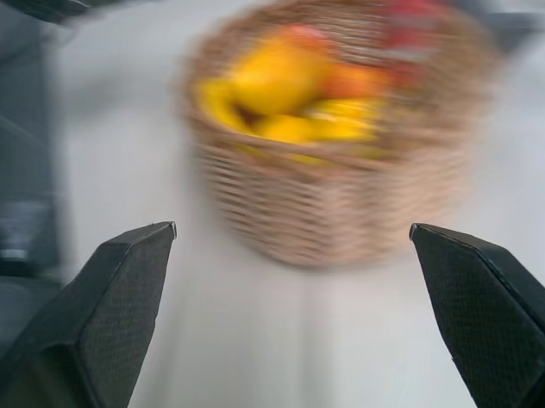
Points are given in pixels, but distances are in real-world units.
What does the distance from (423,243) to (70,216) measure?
0.964 feet

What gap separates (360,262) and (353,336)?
44 mm

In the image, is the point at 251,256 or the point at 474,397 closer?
the point at 474,397

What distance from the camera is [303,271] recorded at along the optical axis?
0.23 meters

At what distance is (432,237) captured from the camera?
0.09m

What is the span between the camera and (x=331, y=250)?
202 mm

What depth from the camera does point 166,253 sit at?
0.10 m

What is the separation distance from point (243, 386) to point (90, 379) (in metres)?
0.15

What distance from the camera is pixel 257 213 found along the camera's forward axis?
0.708 feet

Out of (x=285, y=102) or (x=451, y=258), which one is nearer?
(x=451, y=258)

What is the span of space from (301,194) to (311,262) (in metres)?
0.06

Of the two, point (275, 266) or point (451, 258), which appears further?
point (275, 266)

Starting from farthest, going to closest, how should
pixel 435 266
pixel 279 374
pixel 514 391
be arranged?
1. pixel 279 374
2. pixel 435 266
3. pixel 514 391

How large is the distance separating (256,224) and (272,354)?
8.0 centimetres

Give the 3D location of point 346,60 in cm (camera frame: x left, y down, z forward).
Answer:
(-6.9, -13.4, 31.6)

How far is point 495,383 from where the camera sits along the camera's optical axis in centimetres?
6.7

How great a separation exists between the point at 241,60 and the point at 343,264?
0.17m

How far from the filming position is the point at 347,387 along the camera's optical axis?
0.18 meters

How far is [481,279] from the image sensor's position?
0.07 metres

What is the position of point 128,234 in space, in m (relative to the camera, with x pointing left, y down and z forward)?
(0.036, 0.008, 0.084)

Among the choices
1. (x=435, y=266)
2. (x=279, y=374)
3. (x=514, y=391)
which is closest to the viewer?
(x=514, y=391)

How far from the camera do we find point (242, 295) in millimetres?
225

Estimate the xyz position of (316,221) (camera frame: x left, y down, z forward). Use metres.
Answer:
(-0.024, 0.010, 0.186)
